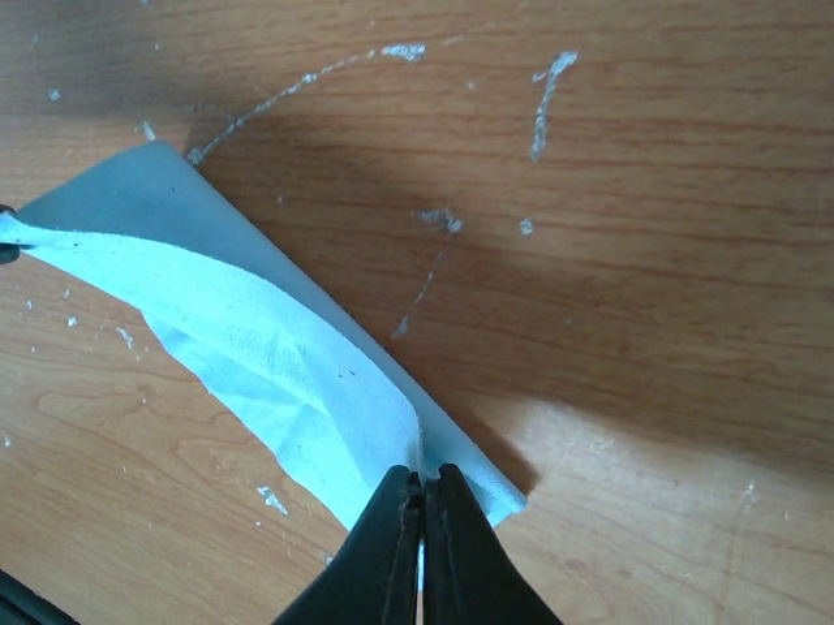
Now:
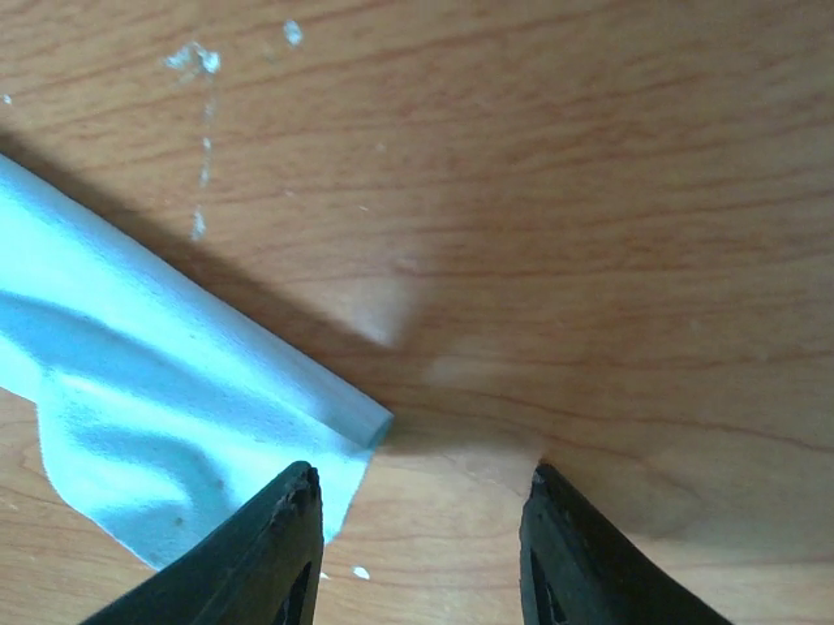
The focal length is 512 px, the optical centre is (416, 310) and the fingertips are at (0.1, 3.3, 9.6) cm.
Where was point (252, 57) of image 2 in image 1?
[486, 232]
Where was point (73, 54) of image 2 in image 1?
[345, 187]
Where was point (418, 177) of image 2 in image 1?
[593, 349]
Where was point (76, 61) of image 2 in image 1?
[346, 192]
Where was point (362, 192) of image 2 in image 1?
[545, 346]
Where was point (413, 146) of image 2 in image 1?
[596, 328]
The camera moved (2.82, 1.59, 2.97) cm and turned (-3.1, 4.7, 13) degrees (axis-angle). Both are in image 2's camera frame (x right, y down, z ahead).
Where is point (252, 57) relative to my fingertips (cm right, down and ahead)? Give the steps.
Same point in image 1: (486, 232)
Lens distortion: small
Corrected for the turn = (486, 232) rotated by (3.1, -4.7, -13) degrees = (422, 195)
Parallax in x = 422 - 252 = 170 px
Pixels from centre = 422 - 416 = 6 px
Depth = (focal length * move right - pixels from centre * move ahead) / parallax = (512 * 2.82 - 6 * 2.97) / 170 = (1443.84 - 17.82) / 170 = 1426.02 / 170 = 8.4 cm
Right of the camera = (x - centre x) * depth / focal length = (252 - 416) * 8.4 / 512 = -2.7 cm
Down from the camera = (y - centre y) * depth / focal length = (57 - 310) * 8.4 / 512 = -4.2 cm
Offset = (right, down, depth) - fingertips = (-2.7, -4.2, 8.4) - (0.1, 3.3, 9.6) = (-2.8, -7.5, -1.2) cm
Would the fingertips close on that exact spot? no
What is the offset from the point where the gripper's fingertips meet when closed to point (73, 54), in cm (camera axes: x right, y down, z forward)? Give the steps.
Same point in image 1: (345, 187)
Lens distortion: small
Corrected for the turn = (345, 187) rotated by (3.1, -4.7, -13) degrees = (271, 180)
Parallax in x = 271 - 73 = 198 px
Pixels from centre = 271 - 416 = -145 px
Depth = (focal length * move right - pixels from centre * move ahead) / parallax = (512 * 2.82 - (-145) * 2.97) / 198 = (1443.84 - (-430.65)) / 198 = 1874.49 / 198 = 9.5 cm
Right of the camera = (x - centre x) * depth / focal length = (73 - 416) * 9.5 / 512 = -6.4 cm
Down from the camera = (y - centre y) * depth / focal length = (54 - 310) * 9.5 / 512 = -4.8 cm
Offset = (right, down, depth) - fingertips = (-6.4, -4.8, 9.5) - (0.1, 3.3, 9.6) = (-6.5, -8.1, -0.1) cm
Would the fingertips close on that exact spot? no
